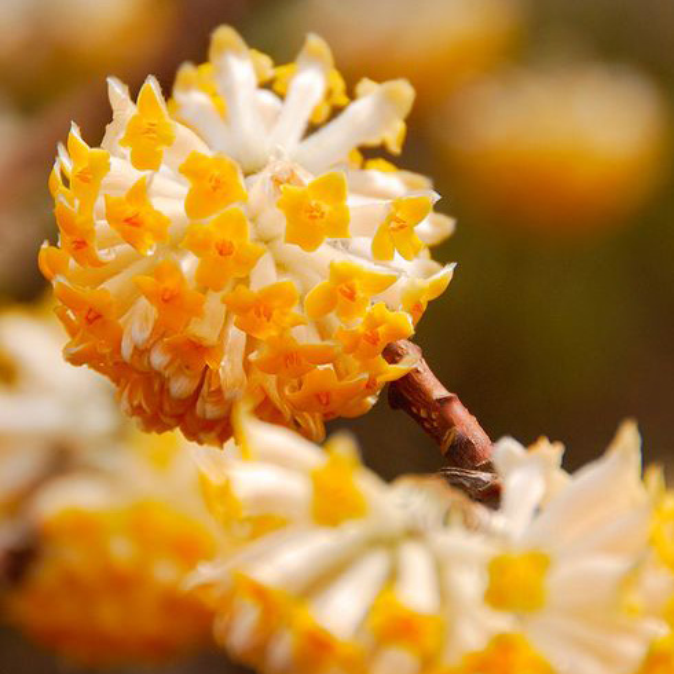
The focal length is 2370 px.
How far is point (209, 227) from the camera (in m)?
0.237
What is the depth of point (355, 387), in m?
0.239
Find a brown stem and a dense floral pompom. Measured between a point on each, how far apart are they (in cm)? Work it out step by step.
Brown stem: at (444, 422), depth ≈ 23.9 cm
Dense floral pompom: at (242, 241), depth ≈ 23.7 cm
Gap across the image ≈ 2.7 cm
Depth gap = 23.9 - 23.7 = 0.2 cm
Total distance = √(gap across the image² + depth gap²) = √(2.7² + 0.2²) = 2.7 cm
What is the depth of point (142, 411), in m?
0.246
